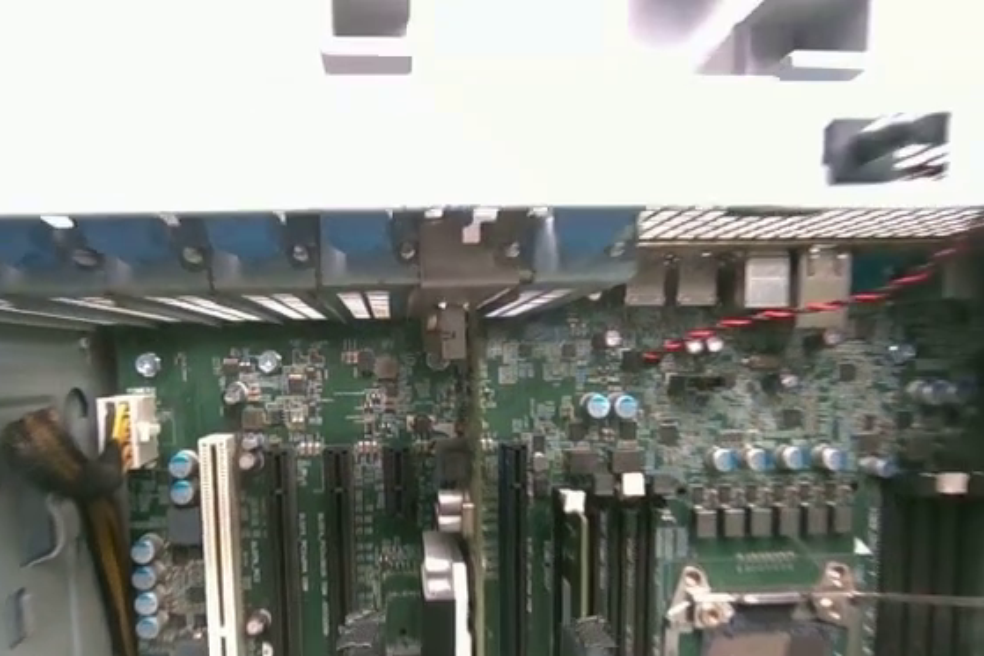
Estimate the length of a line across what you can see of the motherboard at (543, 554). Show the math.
Actual size ≈ 27.3 cm
Endpoints: (135, 598), (881, 518)
Size in pixels = √((881 - 135)² + (598 - 518)²) = 750 px
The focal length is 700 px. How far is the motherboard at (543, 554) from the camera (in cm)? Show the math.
Distance from the camera = focal length × actual size / size in pixels = 700 × 27.3 / 750 = 25.5 cm
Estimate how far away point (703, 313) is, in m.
0.243
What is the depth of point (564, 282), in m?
0.139
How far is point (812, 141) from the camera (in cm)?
9.5
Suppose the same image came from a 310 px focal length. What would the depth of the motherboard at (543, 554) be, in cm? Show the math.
Distance from the camera = focal length × actual size / size in pixels = 310 × 27.3 / 750 = 11.3 cm
